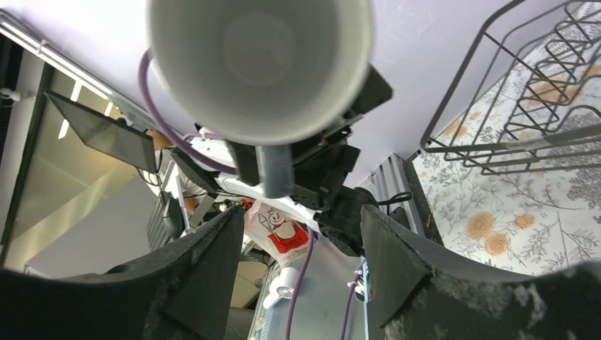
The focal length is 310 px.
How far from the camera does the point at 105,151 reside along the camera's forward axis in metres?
0.82

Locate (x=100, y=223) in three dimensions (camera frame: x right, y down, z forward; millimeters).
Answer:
(-1353, 333, 2022)

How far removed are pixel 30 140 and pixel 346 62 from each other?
11.402 ft

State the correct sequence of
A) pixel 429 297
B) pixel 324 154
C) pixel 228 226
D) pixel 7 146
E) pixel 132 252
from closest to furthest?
pixel 429 297 → pixel 228 226 → pixel 324 154 → pixel 132 252 → pixel 7 146

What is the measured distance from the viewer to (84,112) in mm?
629

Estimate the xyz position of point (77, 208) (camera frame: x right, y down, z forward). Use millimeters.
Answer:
(-2286, 355, 3068)

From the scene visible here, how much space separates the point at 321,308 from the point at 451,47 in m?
0.58

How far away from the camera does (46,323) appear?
4.0cm

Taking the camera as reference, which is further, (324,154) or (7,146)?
(7,146)

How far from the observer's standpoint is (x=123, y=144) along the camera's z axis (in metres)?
0.73

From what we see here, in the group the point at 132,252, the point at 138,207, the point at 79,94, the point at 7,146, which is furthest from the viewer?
the point at 7,146

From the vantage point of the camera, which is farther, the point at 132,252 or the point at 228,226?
the point at 132,252

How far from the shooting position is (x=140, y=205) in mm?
2192

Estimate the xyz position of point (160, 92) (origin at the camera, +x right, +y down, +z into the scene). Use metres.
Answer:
(-0.345, -0.196, 0.735)

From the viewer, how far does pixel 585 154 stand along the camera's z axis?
327mm

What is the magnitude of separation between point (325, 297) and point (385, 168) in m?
0.32

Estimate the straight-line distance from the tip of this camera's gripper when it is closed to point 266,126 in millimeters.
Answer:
55

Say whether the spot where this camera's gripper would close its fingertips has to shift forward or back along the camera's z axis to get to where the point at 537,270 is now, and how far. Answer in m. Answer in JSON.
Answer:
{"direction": "forward", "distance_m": 0.149}

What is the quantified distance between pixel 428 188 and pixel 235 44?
1.566 ft

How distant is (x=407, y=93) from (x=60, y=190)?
11.444 feet

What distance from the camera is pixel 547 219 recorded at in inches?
12.63

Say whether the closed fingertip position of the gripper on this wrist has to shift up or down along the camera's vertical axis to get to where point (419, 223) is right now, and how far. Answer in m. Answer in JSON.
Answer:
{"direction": "down", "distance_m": 0.064}

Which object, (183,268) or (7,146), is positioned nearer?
(183,268)

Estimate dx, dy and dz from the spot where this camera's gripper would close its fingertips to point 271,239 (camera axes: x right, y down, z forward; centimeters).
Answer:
(-8.1, 15.2, 63.9)

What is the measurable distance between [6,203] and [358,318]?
3.66 metres

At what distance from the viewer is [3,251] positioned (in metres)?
3.46

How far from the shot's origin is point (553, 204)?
325 mm
